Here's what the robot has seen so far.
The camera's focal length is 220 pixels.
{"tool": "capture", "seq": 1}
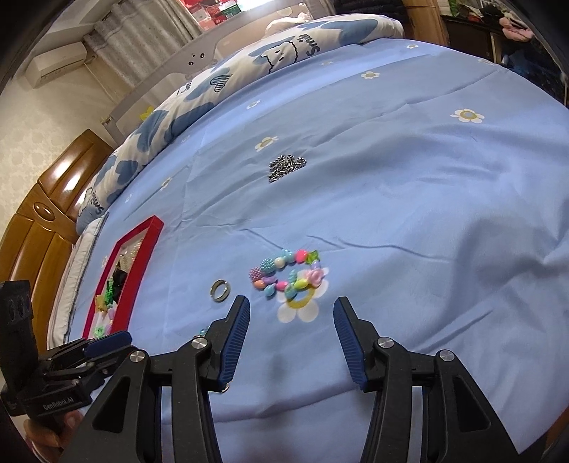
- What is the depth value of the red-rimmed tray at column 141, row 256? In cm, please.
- Around 32.2 centimetres
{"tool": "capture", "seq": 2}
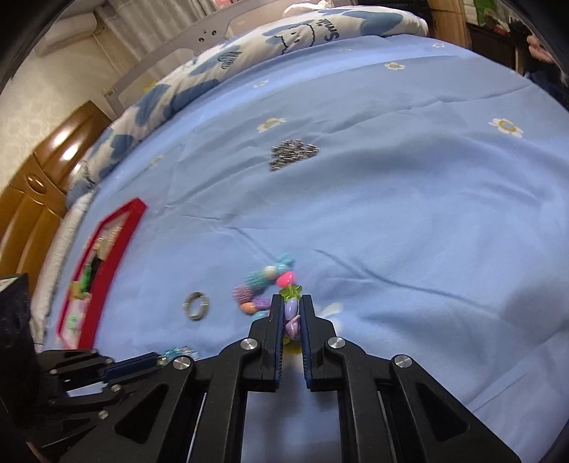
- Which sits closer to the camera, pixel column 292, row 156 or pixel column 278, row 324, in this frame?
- Pixel column 278, row 324
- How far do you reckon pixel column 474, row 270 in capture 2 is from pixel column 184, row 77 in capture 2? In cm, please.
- Around 100.9 centimetres
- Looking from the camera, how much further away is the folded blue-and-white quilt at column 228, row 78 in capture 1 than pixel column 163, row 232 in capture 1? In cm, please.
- Around 30.7 centimetres
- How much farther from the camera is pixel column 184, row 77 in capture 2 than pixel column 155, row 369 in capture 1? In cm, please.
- 55.2 centimetres
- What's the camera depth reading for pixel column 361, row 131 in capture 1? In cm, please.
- Around 25.8 centimetres
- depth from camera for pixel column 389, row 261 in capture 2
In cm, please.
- Around 12.1 centimetres
